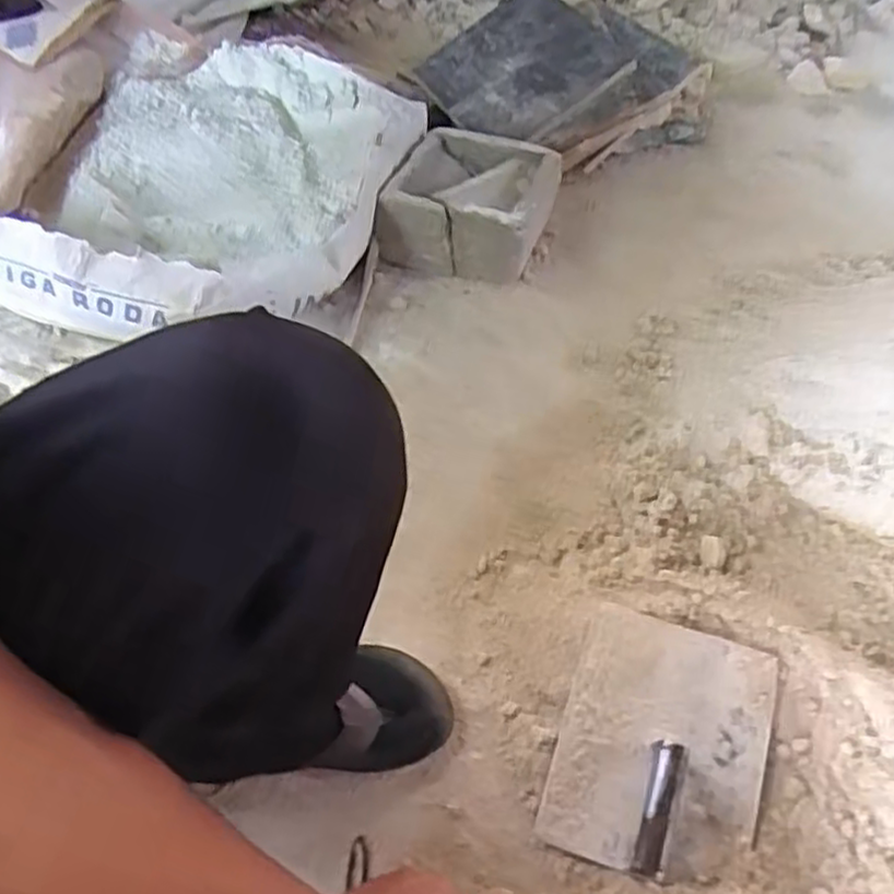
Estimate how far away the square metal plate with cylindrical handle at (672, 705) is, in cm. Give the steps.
Edges: (691, 629), (626, 870)
Physical span ≈ 21.1 cm
Span in pixels = sqrt((691 - 626)^2 + (870 - 629)^2) = 250 px
Focal length ≈ 770 px
Distance from the camera = focal length * physical span / span in pixels = 770 * 21.1 / 250 = 65.0 cm
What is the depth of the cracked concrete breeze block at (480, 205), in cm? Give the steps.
Edges: (383, 189), (547, 222)
Physical span ≈ 23.0 cm
Span in pixels = sqrt((547 - 383)^2 + (222 - 189)^2) = 167 px
Distance from the camera = focal length * physical span / span in pixels = 770 * 23.0 / 167 = 106.0 cm
